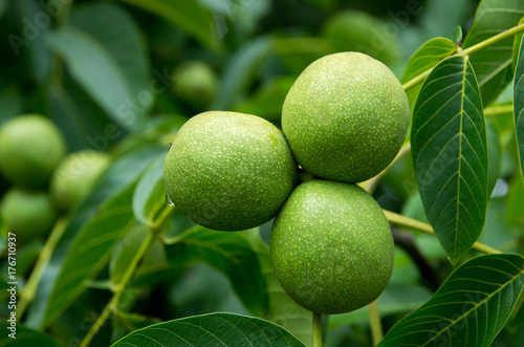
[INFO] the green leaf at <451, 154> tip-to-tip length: 0.070 m
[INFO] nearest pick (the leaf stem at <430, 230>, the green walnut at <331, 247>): the green walnut
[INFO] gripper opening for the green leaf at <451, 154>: 0.026 m
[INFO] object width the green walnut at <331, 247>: 0.046 m
